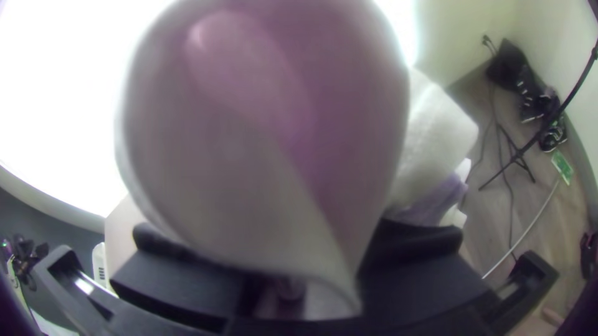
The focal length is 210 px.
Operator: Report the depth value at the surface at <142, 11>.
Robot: roughly 32.5 cm
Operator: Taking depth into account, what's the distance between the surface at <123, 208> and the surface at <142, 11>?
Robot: roughly 68.3 cm
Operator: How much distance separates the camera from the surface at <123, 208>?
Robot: roughly 57.8 cm
